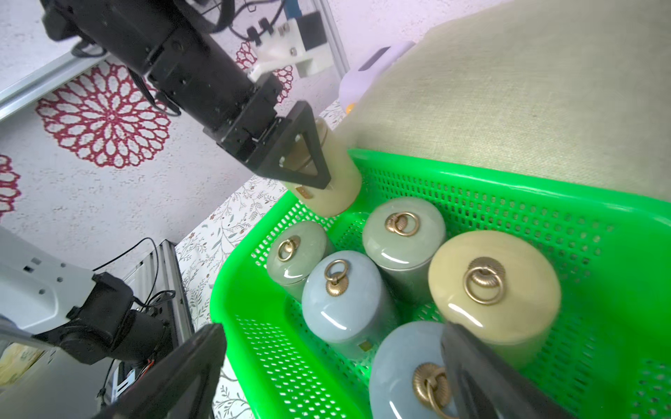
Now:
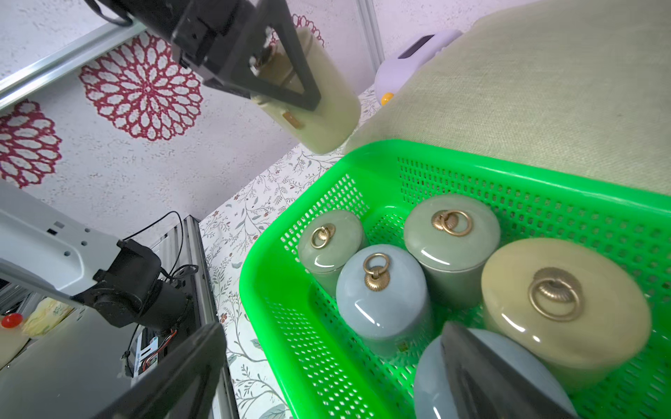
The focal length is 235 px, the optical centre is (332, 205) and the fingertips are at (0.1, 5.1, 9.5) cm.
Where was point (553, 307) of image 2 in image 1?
[483, 293]
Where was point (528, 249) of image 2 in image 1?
[465, 241]
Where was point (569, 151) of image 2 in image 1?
[498, 150]
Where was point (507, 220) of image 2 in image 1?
[456, 216]
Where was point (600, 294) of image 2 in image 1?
[523, 276]
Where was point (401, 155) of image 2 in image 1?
[361, 163]
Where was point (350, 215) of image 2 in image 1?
[314, 225]
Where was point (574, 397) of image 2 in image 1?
[522, 372]
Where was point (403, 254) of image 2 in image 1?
[362, 257]
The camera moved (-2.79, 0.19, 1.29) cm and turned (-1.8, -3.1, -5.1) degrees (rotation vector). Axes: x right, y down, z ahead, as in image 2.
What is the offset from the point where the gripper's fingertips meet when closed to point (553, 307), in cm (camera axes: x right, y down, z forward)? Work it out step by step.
Match in image 1: (483, 293)
Lens distortion: small
With the camera's turn undone = (483, 293) rotated by (1.8, 3.1, 5.1) degrees = (491, 302)
Disparity in x = 491 - 553 = -62 px
Pixels from centre = 491 - 332 = 159 px
Depth = (focal length * move right - pixels from centre * move ahead) / disparity = (235 * (-2.79) - 159 * 1.29) / (-62) = (-655.65 - 205.11) / (-62) = -860.76 / (-62) = 13.9 cm
Right of the camera: about 13.1 cm
Down from the camera: about 5.7 cm
From the fingertips = (right, down, depth) - fingertips = (13.1, 5.7, 13.9) - (0.1, 5.1, 9.5) = (13.0, 0.6, 4.4) cm
Is that point where the fingertips would close? no
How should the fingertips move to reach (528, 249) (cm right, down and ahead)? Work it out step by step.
Match in image 1: (465, 241)
Lens distortion: small
With the camera's turn undone = (465, 241) rotated by (1.8, 3.1, 5.1) degrees = (478, 247)
Disparity in x = 478 - 528 = -50 px
Pixels from centre = 478 - 332 = 146 px
Depth = (focal length * move right - pixels from centre * move ahead) / disparity = (235 * (-2.79) - 146 * 1.29) / (-50) = (-655.65 - 188.34) / (-50) = -843.99 / (-50) = 16.9 cm
Right of the camera: about 14.1 cm
Down from the camera: about 3.0 cm
From the fingertips = (right, down, depth) - fingertips = (14.1, 3.0, 16.9) - (0.1, 5.1, 9.5) = (14.0, -2.1, 7.4) cm
Is that point where the fingertips would close? no
